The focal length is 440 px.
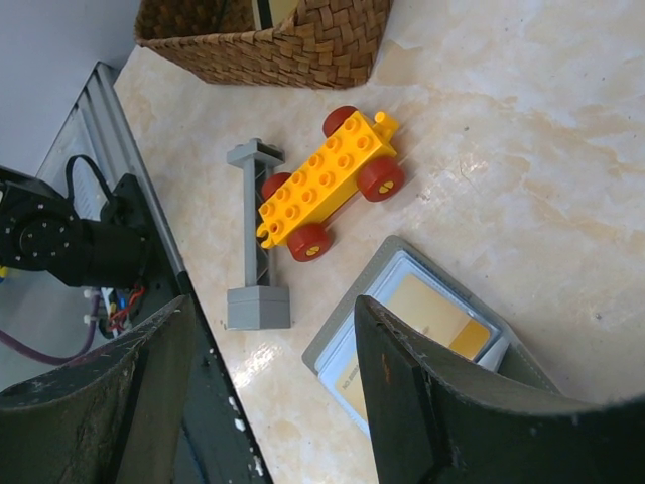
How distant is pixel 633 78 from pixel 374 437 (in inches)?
8.04

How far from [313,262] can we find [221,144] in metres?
0.155

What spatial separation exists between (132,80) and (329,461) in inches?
18.31

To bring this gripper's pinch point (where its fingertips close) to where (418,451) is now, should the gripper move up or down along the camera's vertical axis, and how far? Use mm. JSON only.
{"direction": "down", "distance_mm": 18}

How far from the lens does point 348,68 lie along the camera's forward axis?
28.4 centimetres

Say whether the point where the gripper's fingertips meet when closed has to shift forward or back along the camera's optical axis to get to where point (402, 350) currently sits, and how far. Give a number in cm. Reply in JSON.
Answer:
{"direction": "back", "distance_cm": 5.1}

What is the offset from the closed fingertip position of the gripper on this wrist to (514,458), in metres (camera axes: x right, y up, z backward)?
(0.039, -0.004, 0.095)

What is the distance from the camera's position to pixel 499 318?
0.229 metres

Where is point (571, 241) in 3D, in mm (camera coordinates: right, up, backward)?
(118, 0, -216)

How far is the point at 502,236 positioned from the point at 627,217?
2.08 inches

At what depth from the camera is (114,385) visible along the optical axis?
0.242ft

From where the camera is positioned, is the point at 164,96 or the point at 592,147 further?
the point at 164,96

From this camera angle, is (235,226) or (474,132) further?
(235,226)

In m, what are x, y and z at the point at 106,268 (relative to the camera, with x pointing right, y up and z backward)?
(-0.194, -0.024, -0.374)

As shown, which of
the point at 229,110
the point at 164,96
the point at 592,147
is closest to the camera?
the point at 592,147

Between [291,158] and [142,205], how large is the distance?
0.626 feet

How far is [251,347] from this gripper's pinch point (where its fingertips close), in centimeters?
19.5

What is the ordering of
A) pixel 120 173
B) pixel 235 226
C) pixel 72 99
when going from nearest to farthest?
pixel 235 226 → pixel 120 173 → pixel 72 99

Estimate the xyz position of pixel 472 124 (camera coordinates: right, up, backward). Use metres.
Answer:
(0.084, 0.066, -0.253)

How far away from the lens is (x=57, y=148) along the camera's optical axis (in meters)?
0.606

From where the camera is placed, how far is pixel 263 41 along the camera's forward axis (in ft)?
0.814

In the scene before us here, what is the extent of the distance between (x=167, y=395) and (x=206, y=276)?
10.80 inches

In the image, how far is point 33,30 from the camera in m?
0.496

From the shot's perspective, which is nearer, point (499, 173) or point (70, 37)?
point (499, 173)

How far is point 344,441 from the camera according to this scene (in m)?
0.272

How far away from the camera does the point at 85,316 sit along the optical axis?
1.513ft

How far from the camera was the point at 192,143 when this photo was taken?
41.1cm
